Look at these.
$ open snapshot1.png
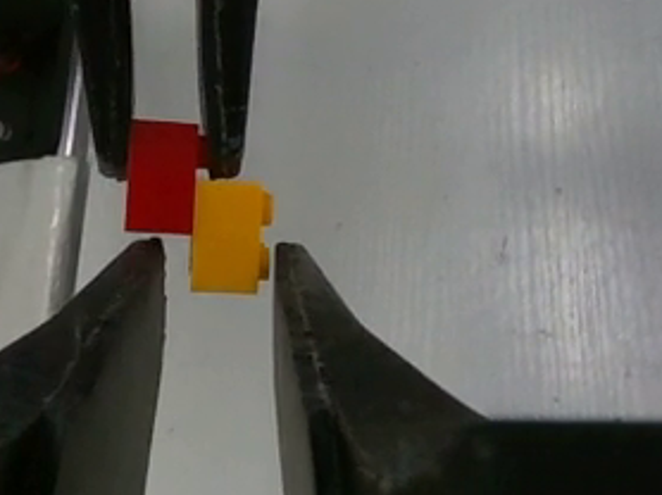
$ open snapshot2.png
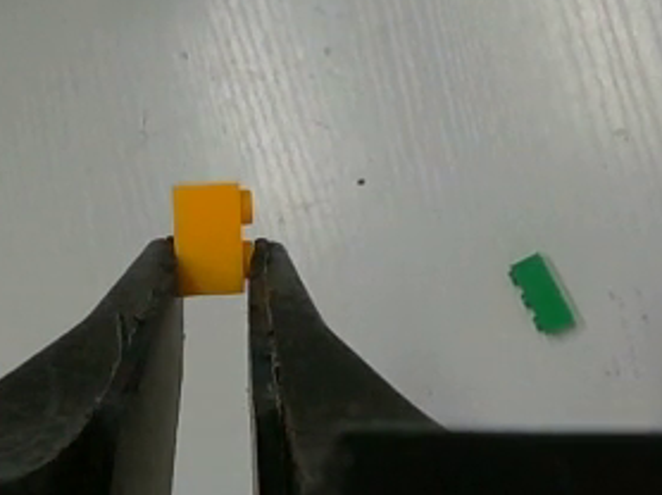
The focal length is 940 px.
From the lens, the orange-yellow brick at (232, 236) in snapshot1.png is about 133 millimeters away.
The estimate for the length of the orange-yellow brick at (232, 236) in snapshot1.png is 16 millimeters.
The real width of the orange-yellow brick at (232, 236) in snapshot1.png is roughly 10 millimeters.
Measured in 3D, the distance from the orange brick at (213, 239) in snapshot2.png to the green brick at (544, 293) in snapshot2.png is 190 millimeters.
